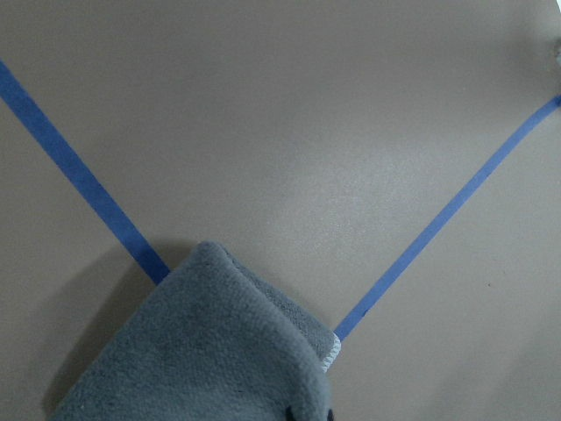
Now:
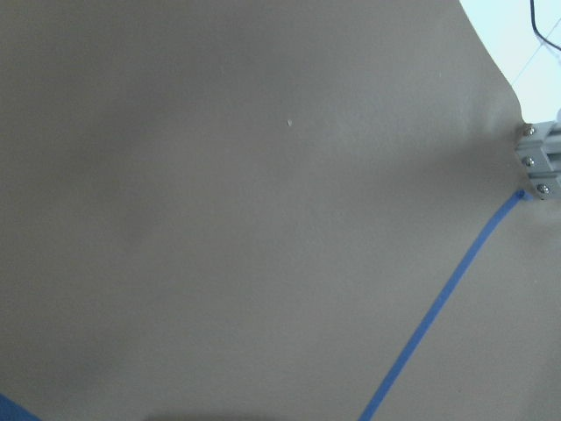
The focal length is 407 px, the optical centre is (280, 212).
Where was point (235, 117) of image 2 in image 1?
out of view
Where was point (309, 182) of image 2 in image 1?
out of view
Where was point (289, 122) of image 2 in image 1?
out of view
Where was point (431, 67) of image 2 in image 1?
out of view
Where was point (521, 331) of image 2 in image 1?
[512, 200]
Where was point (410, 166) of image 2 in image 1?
out of view
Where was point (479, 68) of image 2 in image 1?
out of view
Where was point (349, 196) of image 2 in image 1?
out of view
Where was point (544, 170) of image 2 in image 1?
out of view
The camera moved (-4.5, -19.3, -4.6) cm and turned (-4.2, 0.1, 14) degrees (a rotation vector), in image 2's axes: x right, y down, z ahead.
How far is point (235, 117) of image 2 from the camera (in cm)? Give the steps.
In image 1: out of view, so can't triangulate
Depth by eye ~ 26.7 cm
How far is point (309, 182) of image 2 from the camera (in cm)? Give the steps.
In image 1: out of view, so can't triangulate
Depth by eye ~ 29.0 cm
